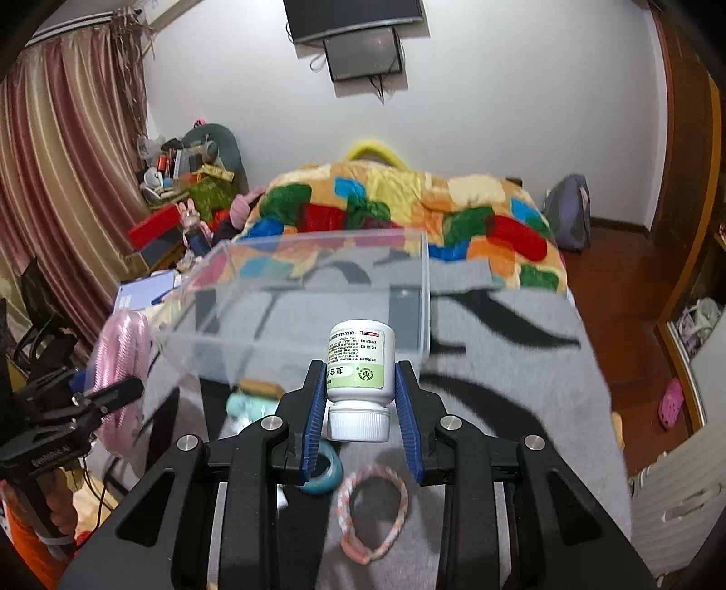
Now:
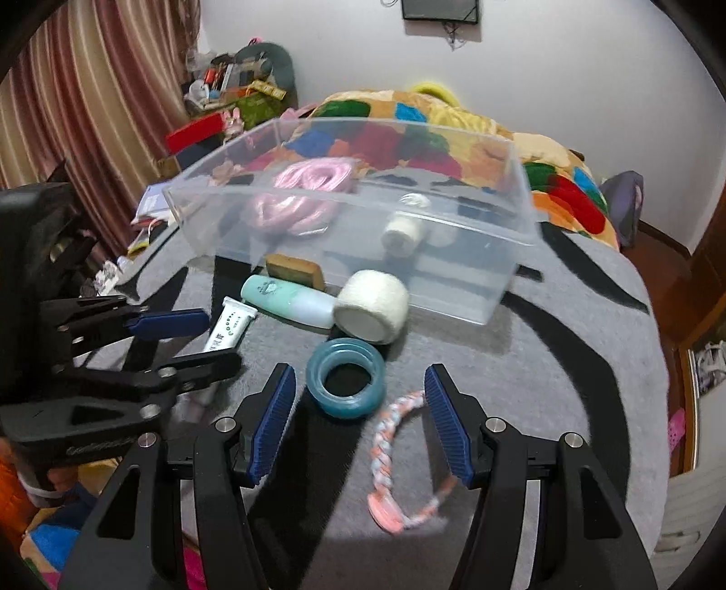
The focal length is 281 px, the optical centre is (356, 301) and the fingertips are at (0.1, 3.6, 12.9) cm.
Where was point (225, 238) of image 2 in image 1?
[202, 359]
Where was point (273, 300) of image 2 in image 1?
[250, 414]
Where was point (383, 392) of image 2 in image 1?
[339, 472]
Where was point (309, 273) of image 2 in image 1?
[272, 390]
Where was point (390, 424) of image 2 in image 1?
[346, 493]
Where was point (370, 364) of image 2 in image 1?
[328, 454]
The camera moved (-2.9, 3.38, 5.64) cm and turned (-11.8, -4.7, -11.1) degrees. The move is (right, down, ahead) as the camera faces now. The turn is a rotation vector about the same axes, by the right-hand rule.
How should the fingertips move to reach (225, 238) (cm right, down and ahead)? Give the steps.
Same point in image 1: (202, 359)
Lens distortion: too large to triangulate
Depth ≈ 19.7 cm
Right of the camera ≈ -10.2 cm
Down from the camera ≈ -4.9 cm
Offset = (right, down, depth) − fingertips = (-10.2, -4.9, 19.7) − (0.1, 3.6, 12.9) = (-10.3, -8.5, 6.8) cm
Would closing now pinch that exact spot? no
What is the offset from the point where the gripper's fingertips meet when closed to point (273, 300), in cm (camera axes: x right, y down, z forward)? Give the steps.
Same point in image 1: (250, 414)
Lens distortion: too large to triangulate
Depth ≈ 17.2 cm
Right of the camera = (x − centre x) × depth / focal length = (273 − 356) × 17.2 / 281 = -5.1 cm
Down from the camera = (y − centre y) × depth / focal length = (300 − 301) × 17.2 / 281 = -0.1 cm
Offset = (right, down, depth) − fingertips = (-5.1, -0.1, 17.2) − (0.1, 3.6, 12.9) = (-5.2, -3.7, 4.3) cm
Would closing now pinch that exact spot? no
